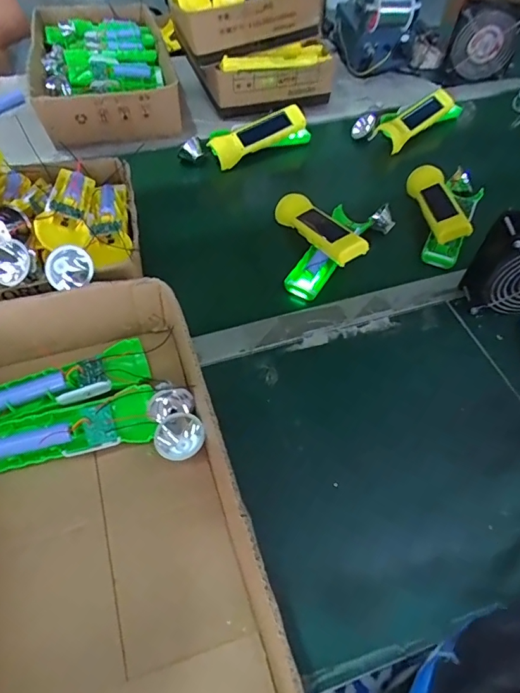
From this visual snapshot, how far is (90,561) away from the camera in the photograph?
370 mm

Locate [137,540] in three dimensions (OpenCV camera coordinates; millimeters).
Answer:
(-103, 164, 383)

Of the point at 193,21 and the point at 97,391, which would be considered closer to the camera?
the point at 97,391

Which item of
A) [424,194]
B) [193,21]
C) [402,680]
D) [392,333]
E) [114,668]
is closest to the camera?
[114,668]

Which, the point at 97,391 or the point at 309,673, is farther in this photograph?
the point at 97,391

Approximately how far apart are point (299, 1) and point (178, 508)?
2.413ft

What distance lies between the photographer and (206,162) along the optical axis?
0.72m

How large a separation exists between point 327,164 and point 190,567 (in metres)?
0.68

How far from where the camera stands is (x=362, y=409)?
46.3 cm

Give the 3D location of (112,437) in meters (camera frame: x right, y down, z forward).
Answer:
(-0.133, 0.083, 0.411)

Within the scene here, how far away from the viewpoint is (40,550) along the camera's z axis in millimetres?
375

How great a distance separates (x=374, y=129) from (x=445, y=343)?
0.45m

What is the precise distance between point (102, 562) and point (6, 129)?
0.75m

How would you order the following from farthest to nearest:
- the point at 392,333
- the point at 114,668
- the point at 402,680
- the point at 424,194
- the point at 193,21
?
the point at 193,21, the point at 424,194, the point at 392,333, the point at 402,680, the point at 114,668

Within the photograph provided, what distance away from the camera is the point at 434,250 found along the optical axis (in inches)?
23.02

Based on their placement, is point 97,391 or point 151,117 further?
point 151,117

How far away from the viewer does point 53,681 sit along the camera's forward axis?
32.0 cm

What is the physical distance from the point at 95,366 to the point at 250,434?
0.17m

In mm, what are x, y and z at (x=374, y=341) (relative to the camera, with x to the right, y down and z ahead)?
(130, -6, 515)

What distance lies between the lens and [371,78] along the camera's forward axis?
90.6 centimetres

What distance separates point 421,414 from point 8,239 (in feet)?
1.47

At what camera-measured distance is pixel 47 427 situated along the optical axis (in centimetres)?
40.2

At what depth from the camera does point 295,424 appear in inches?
17.95
